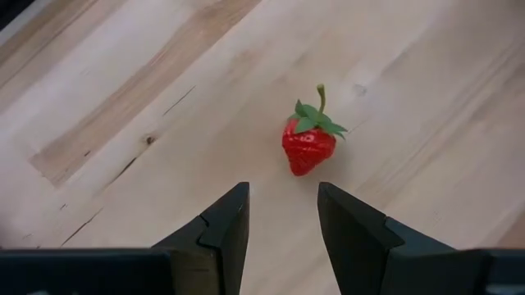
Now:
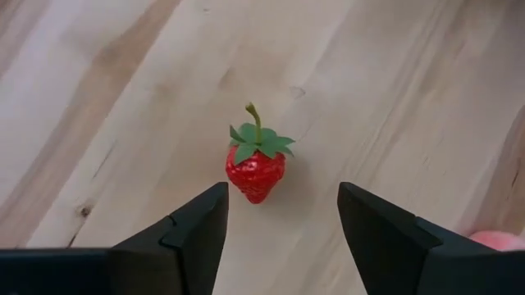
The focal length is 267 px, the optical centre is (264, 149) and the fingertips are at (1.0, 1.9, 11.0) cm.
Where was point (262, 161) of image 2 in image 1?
[319, 137]
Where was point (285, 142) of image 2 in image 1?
[338, 129]
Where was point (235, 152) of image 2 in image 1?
[296, 123]
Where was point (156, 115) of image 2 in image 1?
[233, 75]
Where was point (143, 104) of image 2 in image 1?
[225, 63]
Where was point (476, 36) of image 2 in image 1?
out of view
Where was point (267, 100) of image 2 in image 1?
[332, 90]
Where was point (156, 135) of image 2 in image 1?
[228, 92]
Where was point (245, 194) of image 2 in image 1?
[291, 164]
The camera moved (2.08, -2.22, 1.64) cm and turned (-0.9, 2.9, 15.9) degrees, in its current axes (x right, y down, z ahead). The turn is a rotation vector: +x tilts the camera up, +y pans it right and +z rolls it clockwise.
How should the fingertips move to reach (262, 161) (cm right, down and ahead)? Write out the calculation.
In image 1: (319, 137)
Lens distortion: small
Corrected for the turn = (319, 137) rotated by (0.9, -2.9, -15.9) degrees = (299, 120)
Shift in y = 120 - 161 = -41 px
Pixels from centre = 120 - 149 = -29 px
Depth = (focal length * move down - pixels from centre * move ahead) / shift = (267 * (-2.22) - (-29) * 1.64) / (-41) = (-592.74 - (-47.56)) / (-41) = -545.18 / (-41) = 13.3 cm
Right of the camera = (x - centre x) * depth / focal length = (262 - 264) * 13.3 / 267 = -0.1 cm
Down from the camera = (y - centre y) * depth / focal length = (161 - 149) * 13.3 / 267 = 0.6 cm
Offset = (right, down, depth) - fingertips = (-0.1, 0.6, 13.3) - (1.0, 1.9, 11.0) = (-1.1, -1.3, 2.3) cm
Between the fingers? no
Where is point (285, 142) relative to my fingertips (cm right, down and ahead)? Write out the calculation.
In image 1: (338, 129)
Lens distortion: small
Corrected for the turn = (338, 129) rotated by (0.9, -2.9, -15.9) degrees = (315, 108)
Shift in y = 108 - 142 = -34 px
Pixels from centre = 108 - 149 = -41 px
Depth = (focal length * move down - pixels from centre * move ahead) / shift = (267 * (-2.22) - (-41) * 1.64) / (-34) = (-592.74 - (-67.24)) / (-34) = -525.5 / (-34) = 15.5 cm
Right of the camera = (x - centre x) * depth / focal length = (285 - 264) * 15.5 / 267 = 1.2 cm
Down from the camera = (y - centre y) * depth / focal length = (142 - 149) * 15.5 / 267 = -0.4 cm
Offset = (right, down, depth) - fingertips = (1.2, -0.4, 15.5) - (1.0, 1.9, 11.0) = (0.2, -2.3, 4.5) cm
Between the fingers? no
